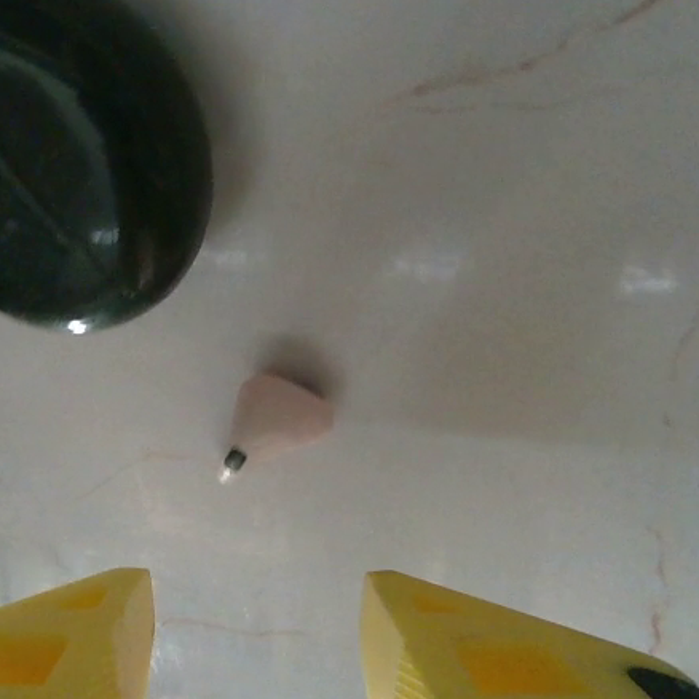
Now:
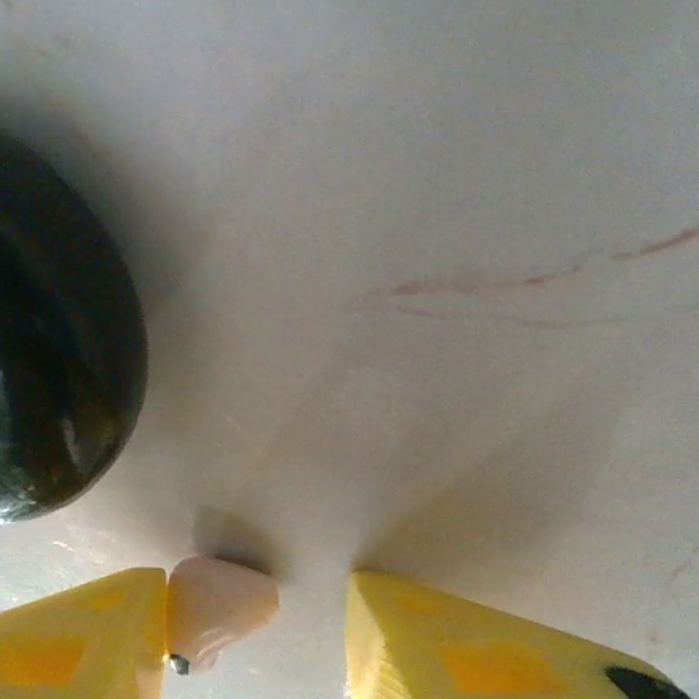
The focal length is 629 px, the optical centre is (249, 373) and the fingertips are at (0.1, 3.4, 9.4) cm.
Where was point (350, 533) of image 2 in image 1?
[388, 349]
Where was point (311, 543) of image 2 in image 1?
[355, 358]
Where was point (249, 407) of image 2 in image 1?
[299, 227]
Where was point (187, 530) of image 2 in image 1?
[251, 349]
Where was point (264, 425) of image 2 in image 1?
[311, 241]
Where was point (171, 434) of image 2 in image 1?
[236, 260]
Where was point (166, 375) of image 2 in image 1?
[230, 204]
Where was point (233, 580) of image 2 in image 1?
[289, 398]
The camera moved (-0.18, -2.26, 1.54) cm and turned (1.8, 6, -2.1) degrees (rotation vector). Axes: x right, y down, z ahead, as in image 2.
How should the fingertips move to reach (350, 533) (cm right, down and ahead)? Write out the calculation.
In image 1: (388, 349)
Lens distortion: small
Corrected for the turn = (388, 349) rotated by (-1.8, -6, 2.1) degrees = (321, 373)
Parallax in y = 373 - 533 = -160 px
Pixels from centre = 373 - 373 = 0 px
Depth = (focal length · move down - pixels from centre · move ahead) / parallax = (629 · (-2.26) - 0 · 1.54) / (-160) = (-1421.54 - 0) / (-160) = -1421.54 / (-160) = 8.9 cm
Right of the camera = (x - centre x) · depth / focal length = (350 - 249) · 8.9 / 629 = 1.4 cm
Down from the camera = (y - centre y) · depth / focal length = (533 - 373) · 8.9 / 629 = 2.3 cm
Offset = (right, down, depth) - fingertips = (1.4, 2.3, 8.9) - (0.1, 3.4, 9.4) = (1.3, -1.1, -0.5) cm
Is that point where the fingertips would close? maybe
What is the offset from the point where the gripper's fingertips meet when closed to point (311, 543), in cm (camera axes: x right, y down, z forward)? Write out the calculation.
In image 1: (355, 358)
Lens distortion: small
Corrected for the turn = (355, 358) rotated by (-1.8, -6, 2.1) degrees = (288, 380)
Parallax in y = 380 - 543 = -163 px
Pixels from centre = 380 - 373 = 7 px
Depth = (focal length · move down - pixels from centre · move ahead) / parallax = (629 · (-2.26) - 7 · 1.54) / (-163) = (-1421.54 - 10.78) / (-163) = -1432.32 / (-163) = 8.8 cm
Right of the camera = (x - centre x) · depth / focal length = (311 - 249) · 8.8 / 629 = 0.9 cm
Down from the camera = (y - centre y) · depth / focal length = (543 - 373) · 8.8 / 629 = 2.4 cm
Offset = (right, down, depth) - fingertips = (0.9, 2.4, 8.8) - (0.1, 3.4, 9.4) = (0.8, -1.0, -0.6) cm
Is that point where the fingertips would close? maybe
